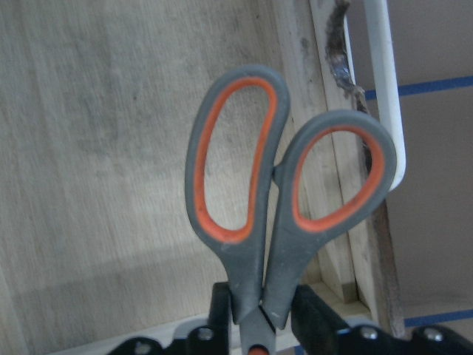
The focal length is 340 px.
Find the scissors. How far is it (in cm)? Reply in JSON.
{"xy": [260, 303], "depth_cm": 15.0}
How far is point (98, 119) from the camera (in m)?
0.218
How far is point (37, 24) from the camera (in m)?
0.206
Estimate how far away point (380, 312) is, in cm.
19.7
